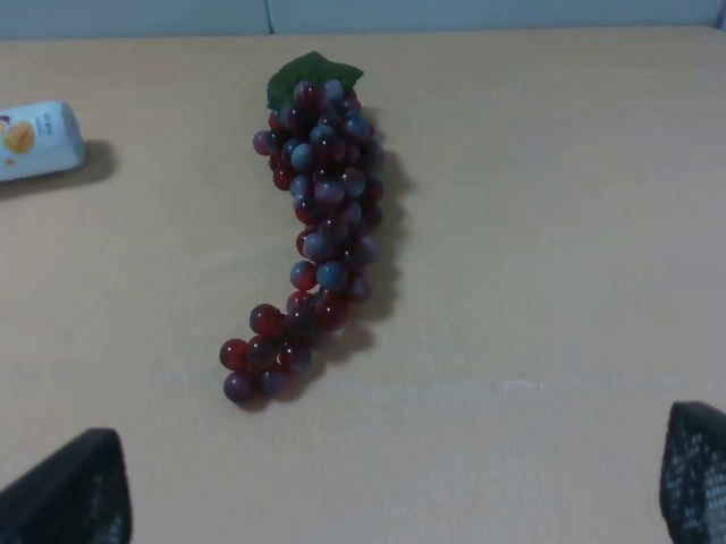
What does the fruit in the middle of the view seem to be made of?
Shiny plastic, like artificial fruit
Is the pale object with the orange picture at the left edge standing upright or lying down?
It is lying down on its side.
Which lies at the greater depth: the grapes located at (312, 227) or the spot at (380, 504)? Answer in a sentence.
Of the grapes located at (312, 227) and the spot at (380, 504), the camera is farther from the grapes located at (312, 227).
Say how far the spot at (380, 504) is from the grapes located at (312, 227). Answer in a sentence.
The grapes located at (312, 227) lie at a distance from the spot at (380, 504) of about 17.4cm.
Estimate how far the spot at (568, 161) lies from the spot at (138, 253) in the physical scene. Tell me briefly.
Straight-line distance, the spot at (138, 253) to the spot at (568, 161): 32.5cm.
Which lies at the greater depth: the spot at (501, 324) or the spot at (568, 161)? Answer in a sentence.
Of the spot at (501, 324) and the spot at (568, 161), the one sitting further away is the spot at (568, 161).
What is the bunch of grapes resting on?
The bunch of grapes is resting on a light tan, flat surface.
